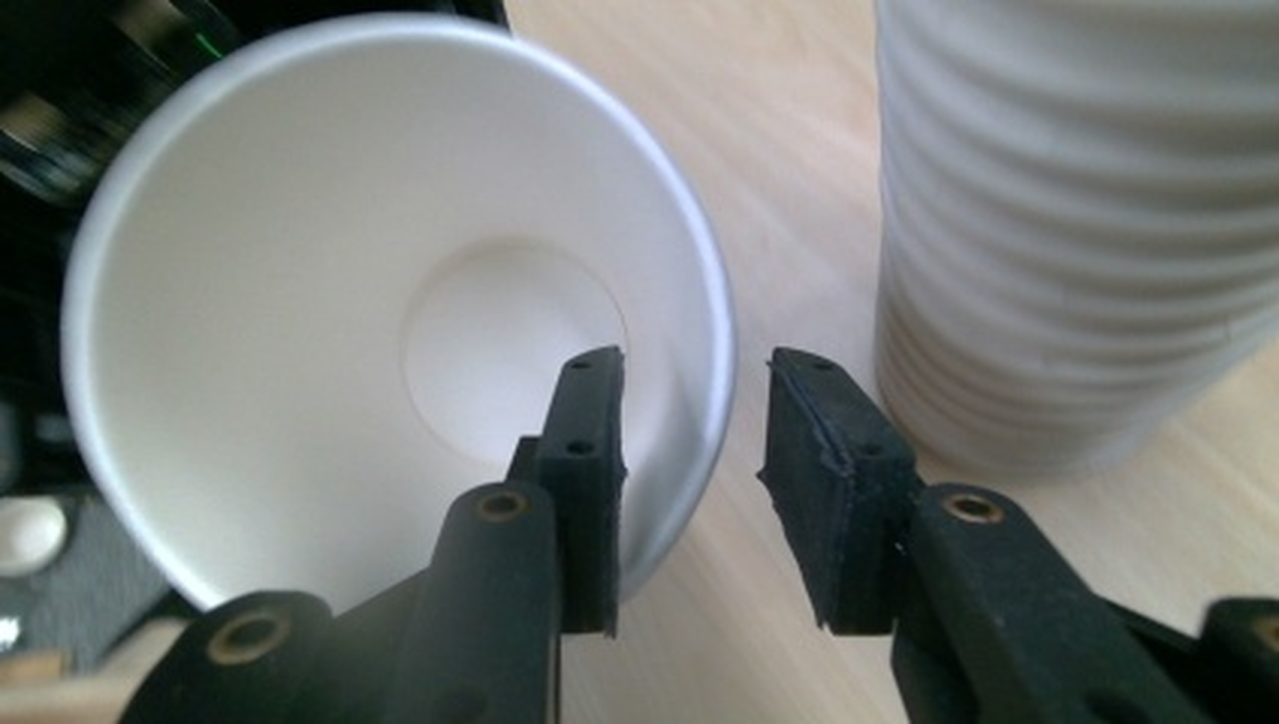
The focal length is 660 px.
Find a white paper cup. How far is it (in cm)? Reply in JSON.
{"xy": [396, 218], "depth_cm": 15.7}
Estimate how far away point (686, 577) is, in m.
0.217
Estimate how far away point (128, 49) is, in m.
0.116
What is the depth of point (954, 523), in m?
0.067
